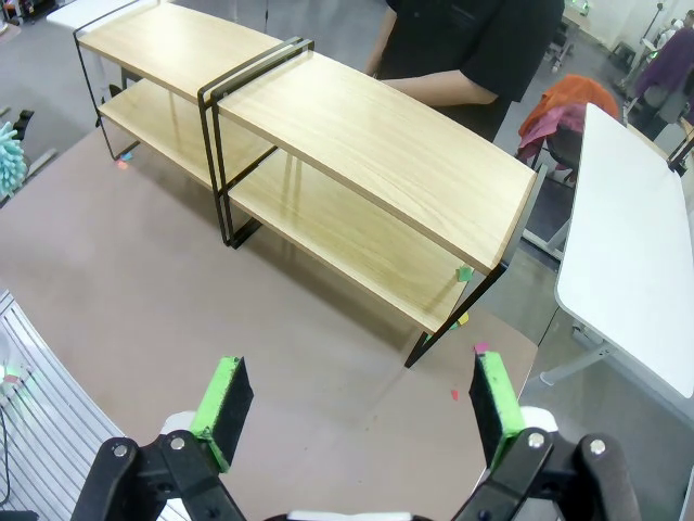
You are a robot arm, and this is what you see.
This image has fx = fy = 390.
How far back from the lens is the forearm @ [438, 88]?
[A] 79.4cm [B] 36.2cm [C] 16.5cm
[A] 79.4cm

Looking at this photo, is the spot at [434, 455] farther from the camera than the spot at [124, 172]?
[A] Yes [B] No
[B] No

How far does the spot at [125, 479] lie from the point of view of this shot?
[A] 7.7cm [B] 4.0cm
[A] 7.7cm

How far is the spot at [308, 289] from me, looking through this camera?
[A] 206.3cm [B] 347.7cm [C] 122.4cm [D] 72.6cm
[D] 72.6cm

Camera distance of the spot at [549, 488]?
[A] 3.8cm [B] 8.3cm [C] 1.8cm [D] 0.8cm
[B] 8.3cm

i need the depth for the spot at [441, 237]
[A] 8.9cm [B] 40.4cm [C] 18.9cm
[B] 40.4cm

For the log: distance between the spot at [308, 289] and the forearm @ [438, 88]?
[A] 86.1cm [B] 52.4cm
[B] 52.4cm

Tell me the distance between the camera and the spot at [489, 228].
[A] 13.1cm [B] 75.4cm [C] 42.1cm [D] 23.5cm
[C] 42.1cm

